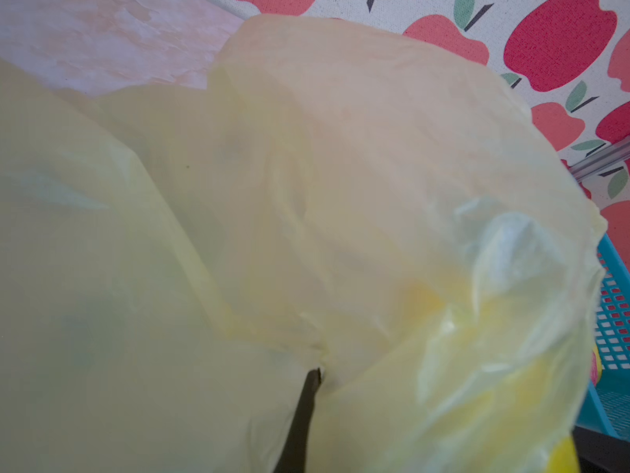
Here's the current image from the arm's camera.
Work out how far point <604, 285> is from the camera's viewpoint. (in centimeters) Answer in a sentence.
In camera coordinates, point <604, 285> has a depth of 39.7 cm.
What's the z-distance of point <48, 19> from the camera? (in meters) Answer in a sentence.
The estimated depth of point <48, 19> from the camera is 0.262 m.
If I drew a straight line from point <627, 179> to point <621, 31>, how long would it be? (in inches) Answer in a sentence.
The Euclidean distance from point <627, 179> to point <621, 31> measures 13.7 in.
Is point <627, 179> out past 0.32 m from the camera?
Yes.
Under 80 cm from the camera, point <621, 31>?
Yes.
